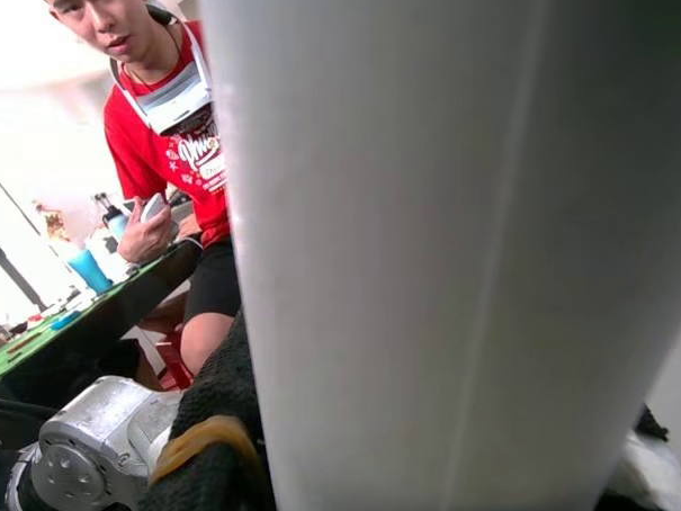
Query: How far is the point at (381, 208) to the point at (360, 265)? (in centimeters) Just the number.
Result: 0.6
Query: I'm wondering how far the point at (587, 269) is from the point at (396, 454). (in centimeters) Just the number.
Result: 2.8
Query: From the point at (149, 171), how far is the point at (200, 143)? (in centimeters) Just the number.
Result: 14.5
